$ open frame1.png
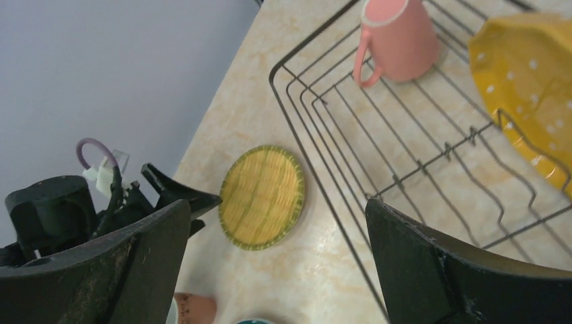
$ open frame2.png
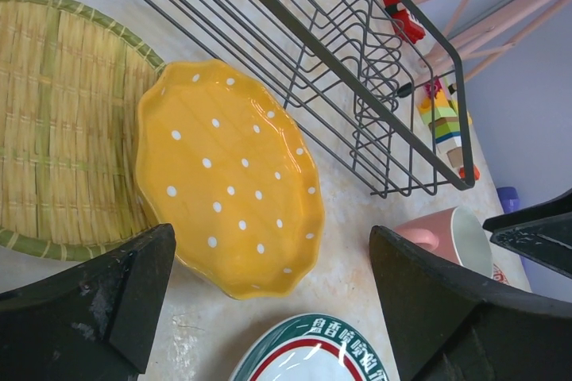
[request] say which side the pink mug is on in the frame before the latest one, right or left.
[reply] right
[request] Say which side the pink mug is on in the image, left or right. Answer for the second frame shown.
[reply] right
